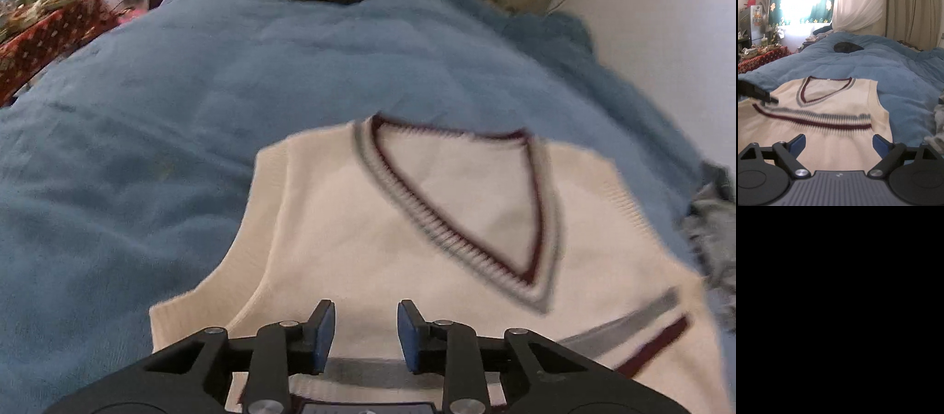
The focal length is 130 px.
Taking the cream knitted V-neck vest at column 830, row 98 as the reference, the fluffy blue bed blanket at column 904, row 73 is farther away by 14.6 centimeters.
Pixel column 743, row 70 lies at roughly 100.9 centimeters from the camera.
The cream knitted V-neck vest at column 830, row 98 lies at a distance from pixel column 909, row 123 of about 21.6 centimeters.
